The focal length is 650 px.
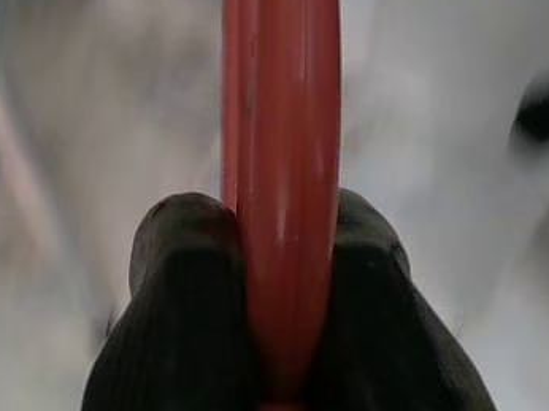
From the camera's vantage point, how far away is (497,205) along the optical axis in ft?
2.194

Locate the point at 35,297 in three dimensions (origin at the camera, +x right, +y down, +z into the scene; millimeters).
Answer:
(-248, 96, 651)

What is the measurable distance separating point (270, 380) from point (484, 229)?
0.635 m

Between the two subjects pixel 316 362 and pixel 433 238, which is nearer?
pixel 316 362

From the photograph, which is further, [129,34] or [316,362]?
[129,34]

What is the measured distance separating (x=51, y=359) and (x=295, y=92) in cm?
64.7

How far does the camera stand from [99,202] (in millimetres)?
665

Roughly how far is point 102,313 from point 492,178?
42.1 cm

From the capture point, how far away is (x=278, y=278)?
6.3 cm

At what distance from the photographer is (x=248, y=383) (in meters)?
0.057

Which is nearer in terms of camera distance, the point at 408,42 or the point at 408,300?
the point at 408,300

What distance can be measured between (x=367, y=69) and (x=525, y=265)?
0.845 feet

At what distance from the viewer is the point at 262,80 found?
6.3 centimetres

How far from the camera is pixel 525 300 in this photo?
2.141 feet

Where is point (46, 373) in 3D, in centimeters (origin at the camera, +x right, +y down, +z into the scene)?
(-23.2, 17.2, 64.0)

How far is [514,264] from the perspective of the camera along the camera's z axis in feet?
2.160

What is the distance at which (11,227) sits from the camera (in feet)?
2.185
